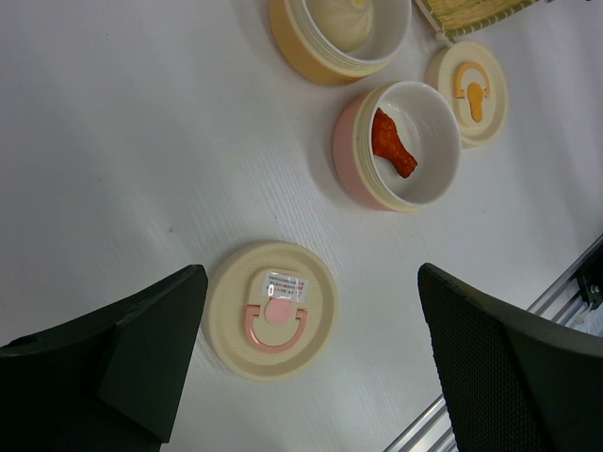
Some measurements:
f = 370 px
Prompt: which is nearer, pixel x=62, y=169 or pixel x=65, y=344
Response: It looks like pixel x=65, y=344 is nearer.

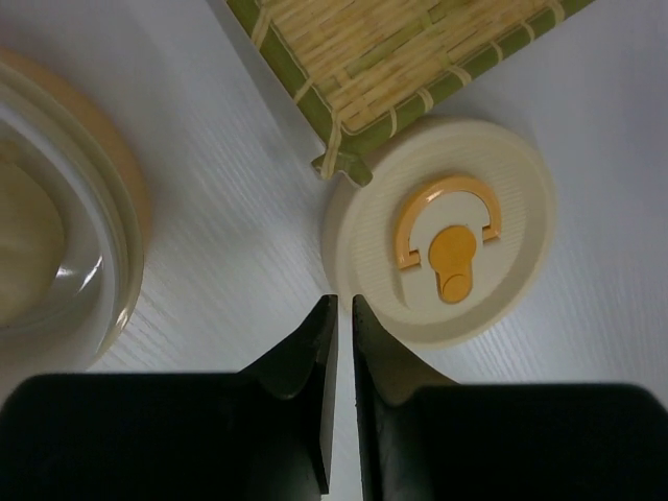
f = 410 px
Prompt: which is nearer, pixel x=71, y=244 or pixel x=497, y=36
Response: It looks like pixel x=71, y=244 is nearer.

